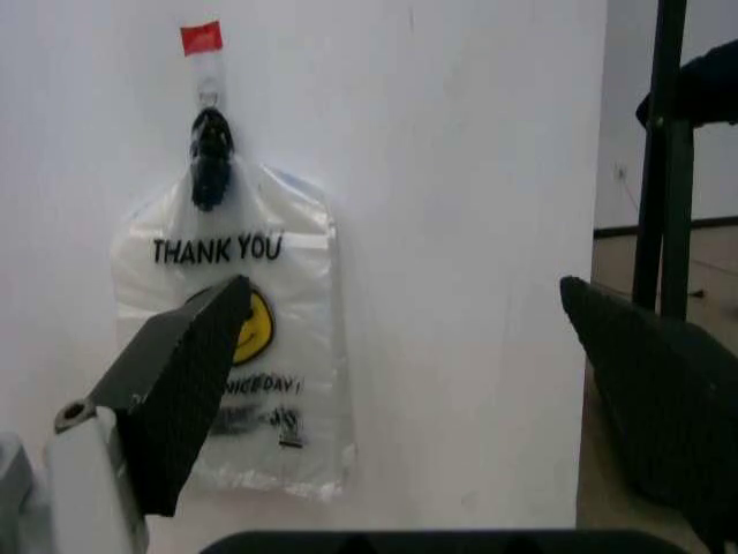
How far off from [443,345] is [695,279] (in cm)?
193.3

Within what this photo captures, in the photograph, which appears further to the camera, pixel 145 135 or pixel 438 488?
pixel 438 488

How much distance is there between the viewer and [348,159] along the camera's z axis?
504 millimetres

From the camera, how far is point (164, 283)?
49.9 cm

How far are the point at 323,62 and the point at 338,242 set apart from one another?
0.177 meters

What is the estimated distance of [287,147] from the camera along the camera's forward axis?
1.642 feet

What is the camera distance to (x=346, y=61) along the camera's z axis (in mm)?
483

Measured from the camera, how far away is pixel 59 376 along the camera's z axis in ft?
1.814

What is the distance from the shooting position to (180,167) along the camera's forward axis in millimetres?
503

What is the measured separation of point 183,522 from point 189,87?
498mm

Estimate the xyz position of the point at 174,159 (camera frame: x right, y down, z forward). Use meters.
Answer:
(-0.258, -0.121, 0.501)

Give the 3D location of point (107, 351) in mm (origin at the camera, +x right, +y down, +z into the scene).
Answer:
(-381, 79, 545)

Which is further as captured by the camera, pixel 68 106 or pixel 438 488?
pixel 438 488

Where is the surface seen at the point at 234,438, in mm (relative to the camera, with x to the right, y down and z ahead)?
(-193, 174, 547)

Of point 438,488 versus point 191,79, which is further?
point 438,488

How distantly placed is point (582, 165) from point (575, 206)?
4.2cm

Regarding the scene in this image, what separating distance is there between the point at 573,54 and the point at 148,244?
590mm

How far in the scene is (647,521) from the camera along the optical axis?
2.447 ft

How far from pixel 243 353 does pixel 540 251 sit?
433mm

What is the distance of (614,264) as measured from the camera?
1934mm

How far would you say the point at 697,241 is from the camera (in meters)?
2.158
